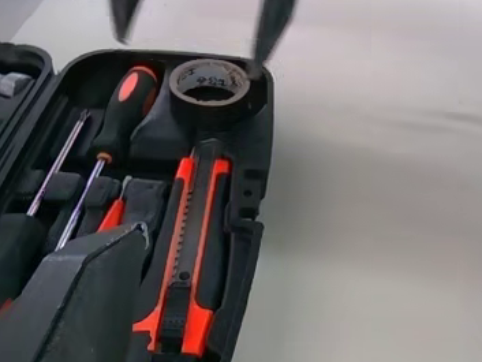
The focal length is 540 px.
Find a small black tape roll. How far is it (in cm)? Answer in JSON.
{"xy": [209, 89], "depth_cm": 34.6}
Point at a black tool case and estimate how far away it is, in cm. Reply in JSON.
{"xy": [33, 123], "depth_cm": 31.3}
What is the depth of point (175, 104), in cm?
32.5
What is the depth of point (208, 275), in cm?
25.5
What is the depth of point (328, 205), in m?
0.311
